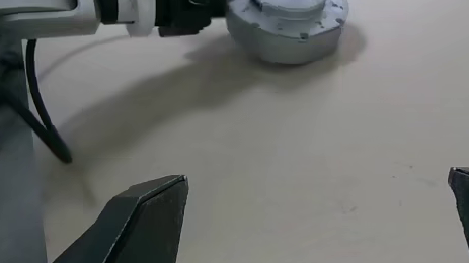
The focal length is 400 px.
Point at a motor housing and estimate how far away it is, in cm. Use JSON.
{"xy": [280, 41], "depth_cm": 27.2}
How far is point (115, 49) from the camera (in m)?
0.34
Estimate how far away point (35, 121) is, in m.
0.23
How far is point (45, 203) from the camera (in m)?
0.22
